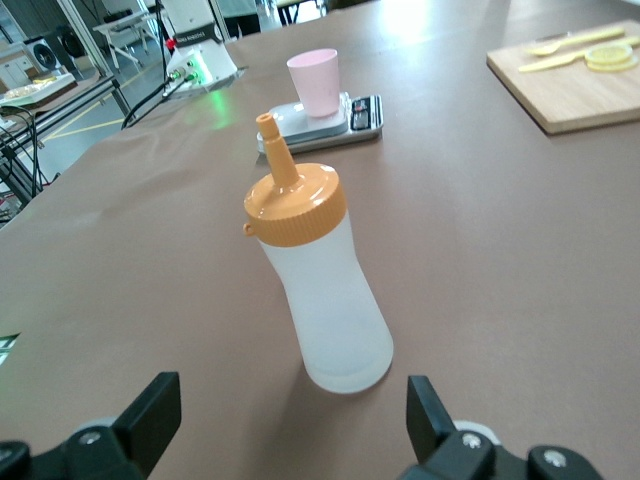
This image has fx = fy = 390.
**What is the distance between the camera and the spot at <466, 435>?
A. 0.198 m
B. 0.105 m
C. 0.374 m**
B

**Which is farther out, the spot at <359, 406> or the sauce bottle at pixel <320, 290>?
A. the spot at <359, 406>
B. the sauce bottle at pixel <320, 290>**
A

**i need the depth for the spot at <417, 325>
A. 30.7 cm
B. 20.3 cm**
A

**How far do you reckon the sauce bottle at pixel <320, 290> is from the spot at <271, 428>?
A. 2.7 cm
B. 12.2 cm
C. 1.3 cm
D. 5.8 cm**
B

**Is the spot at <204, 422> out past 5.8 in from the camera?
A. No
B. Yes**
B

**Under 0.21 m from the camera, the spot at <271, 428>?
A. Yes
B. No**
B

